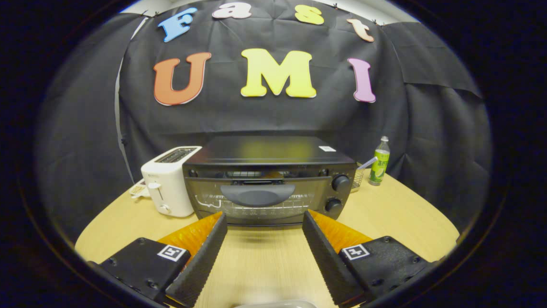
depth at the toaster oven seen at (x=268, y=181) (millimetres) ... 241
the toaster oven seen at (x=268, y=181) / the white toaster seen at (x=169, y=181) distance (millimetres) ... 210
closer to viewer the point at (x=196, y=207) vs the point at (x=168, y=257) ... point at (x=168, y=257)
the white toaster seen at (x=169, y=181) depth value (millimetres) ... 268
